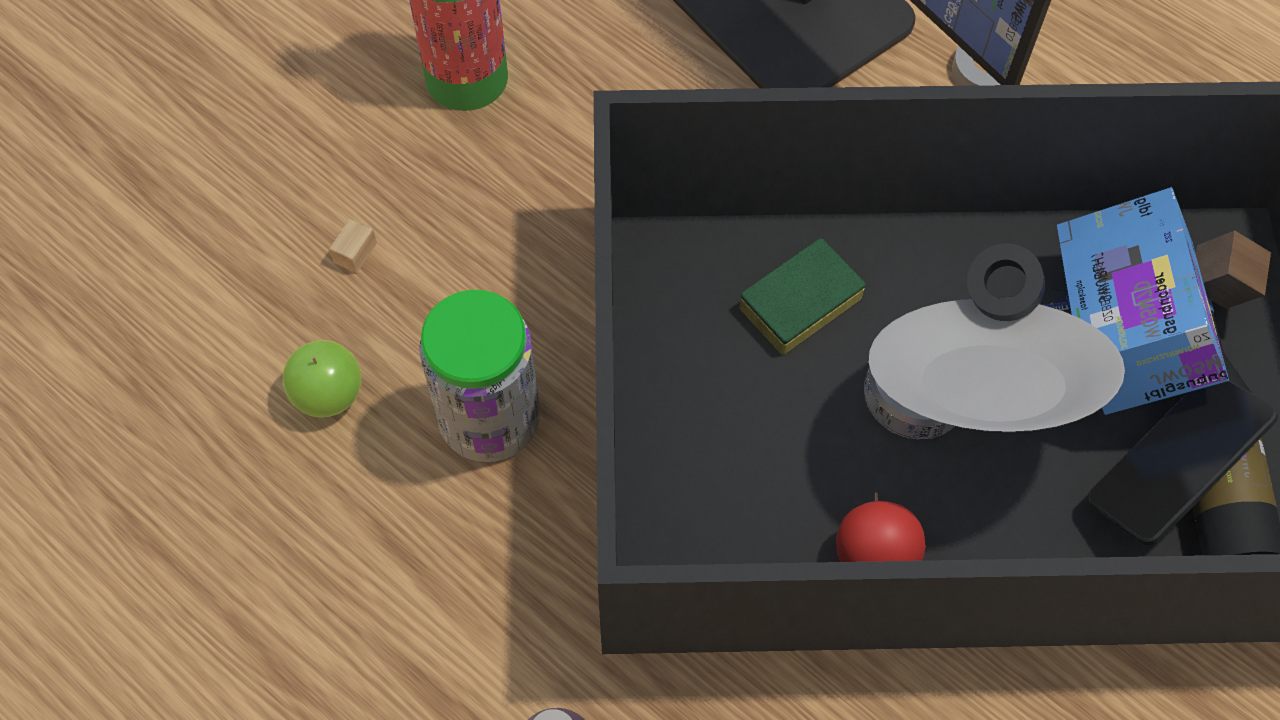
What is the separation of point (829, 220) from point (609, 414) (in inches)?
14.29

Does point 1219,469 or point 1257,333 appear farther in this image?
point 1257,333

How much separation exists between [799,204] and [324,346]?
1.382ft

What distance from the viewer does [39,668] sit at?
1.162 meters

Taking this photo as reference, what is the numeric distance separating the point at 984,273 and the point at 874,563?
0.959 feet

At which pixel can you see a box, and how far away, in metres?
(1144, 297), 1.173 metres

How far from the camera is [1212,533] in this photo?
1166mm

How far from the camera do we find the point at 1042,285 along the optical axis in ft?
3.888

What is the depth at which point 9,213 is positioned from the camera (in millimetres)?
1341

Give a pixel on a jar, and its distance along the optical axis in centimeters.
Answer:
(480,374), 110.8 centimeters

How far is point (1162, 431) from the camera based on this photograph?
47.00 inches

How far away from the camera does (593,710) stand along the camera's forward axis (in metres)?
1.150

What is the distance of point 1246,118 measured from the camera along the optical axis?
1225 millimetres

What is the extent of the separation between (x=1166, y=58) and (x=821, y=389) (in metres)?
0.481

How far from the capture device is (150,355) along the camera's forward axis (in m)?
1.280

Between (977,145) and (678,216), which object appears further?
(678,216)

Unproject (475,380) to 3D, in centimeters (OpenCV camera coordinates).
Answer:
(-11.9, 1.5, 110.7)

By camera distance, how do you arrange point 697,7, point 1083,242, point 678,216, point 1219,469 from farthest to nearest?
point 697,7 > point 678,216 > point 1083,242 > point 1219,469

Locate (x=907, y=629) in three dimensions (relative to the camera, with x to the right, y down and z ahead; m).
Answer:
(0.196, 0.198, 1.126)
